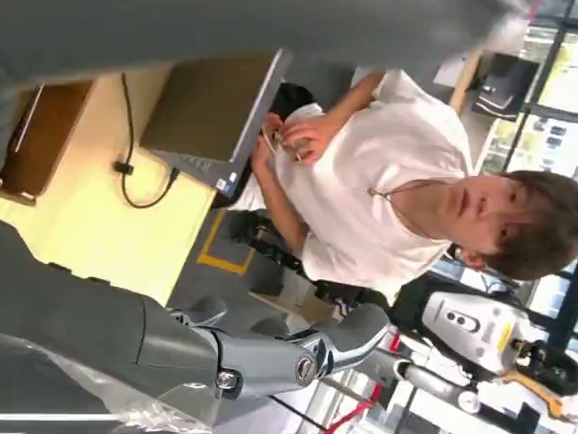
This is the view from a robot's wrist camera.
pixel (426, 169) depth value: 32.8 inches
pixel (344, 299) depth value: 76.0 inches
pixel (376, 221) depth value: 34.1 inches
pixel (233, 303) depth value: 95.9 inches
